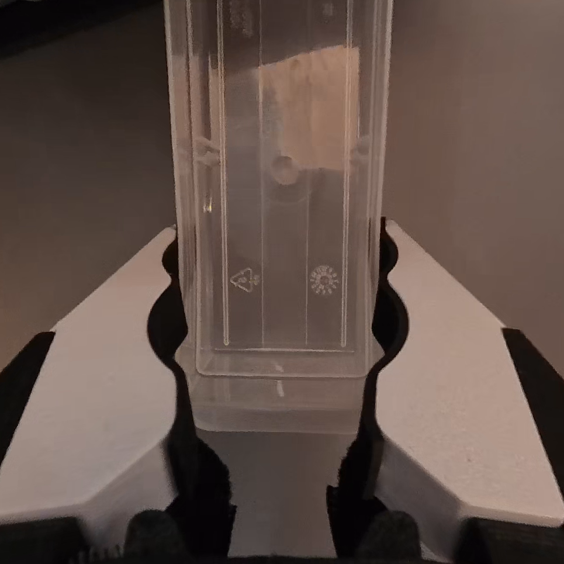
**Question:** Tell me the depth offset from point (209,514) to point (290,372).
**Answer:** Depth difference is -11.0 cm.

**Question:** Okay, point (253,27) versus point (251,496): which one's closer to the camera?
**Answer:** Point (253,27), by the look of it.

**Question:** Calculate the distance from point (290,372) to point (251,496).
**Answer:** Estimated: 15.9 cm.

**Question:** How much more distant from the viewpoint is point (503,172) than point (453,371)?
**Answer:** About 14.2 cm further away.

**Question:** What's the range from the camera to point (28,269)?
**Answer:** It's about 24.2 cm away.

